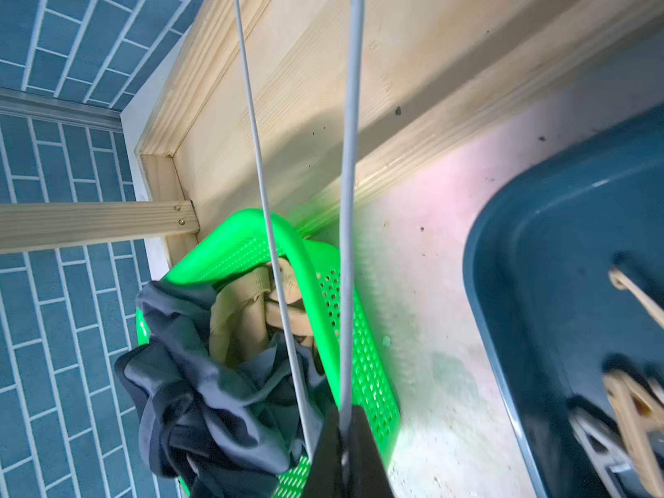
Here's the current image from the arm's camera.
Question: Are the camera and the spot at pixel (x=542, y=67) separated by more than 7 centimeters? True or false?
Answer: True.

